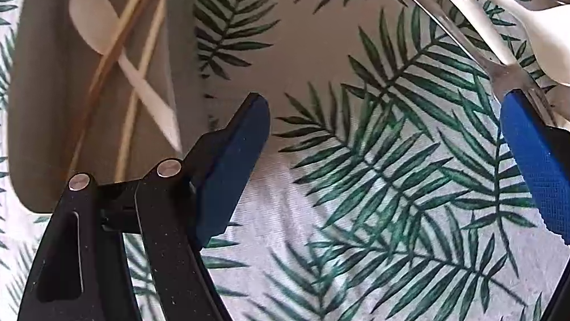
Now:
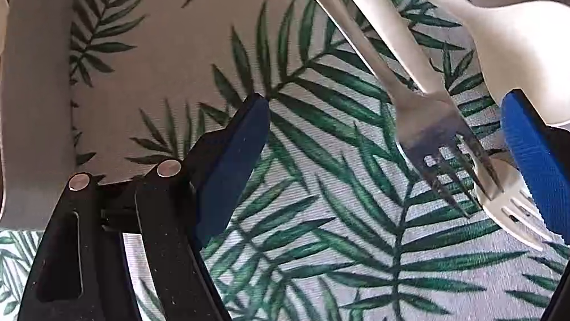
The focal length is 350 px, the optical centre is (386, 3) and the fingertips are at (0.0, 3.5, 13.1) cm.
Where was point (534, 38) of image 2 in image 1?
[565, 31]
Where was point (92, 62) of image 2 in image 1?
[225, 59]
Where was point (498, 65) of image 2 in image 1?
[544, 49]
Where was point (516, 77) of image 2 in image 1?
[556, 58]
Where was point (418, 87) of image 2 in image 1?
[503, 63]
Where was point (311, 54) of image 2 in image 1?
[422, 45]
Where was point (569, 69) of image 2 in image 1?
out of view
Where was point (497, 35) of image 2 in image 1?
[541, 29]
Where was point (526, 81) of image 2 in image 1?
[562, 60]
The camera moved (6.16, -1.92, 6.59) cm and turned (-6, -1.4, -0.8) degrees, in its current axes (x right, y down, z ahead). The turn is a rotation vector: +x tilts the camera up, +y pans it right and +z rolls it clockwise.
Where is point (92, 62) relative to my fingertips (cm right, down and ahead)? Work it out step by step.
In image 1: (225, 59)
Lens distortion: too large to triangulate
Depth ≈ 13.3 cm
Right of the camera ≈ -15.4 cm
Down from the camera ≈ 3.1 cm
From the fingertips = (right, down, depth) − fingertips = (-15.4, 3.1, 13.3) − (0.0, 3.5, 13.1) = (-15.4, -0.4, 0.2) cm
Would closing now pinch that exact spot? no
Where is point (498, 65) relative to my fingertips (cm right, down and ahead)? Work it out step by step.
In image 1: (544, 49)
Lens distortion: too large to triangulate
Depth ≈ 15.2 cm
Right of the camera ≈ 5.1 cm
Down from the camera ≈ 2.8 cm
From the fingertips = (right, down, depth) − fingertips = (5.1, 2.8, 15.2) − (0.0, 3.5, 13.1) = (5.1, -0.7, 2.1) cm
Would closing now pinch that exact spot? no
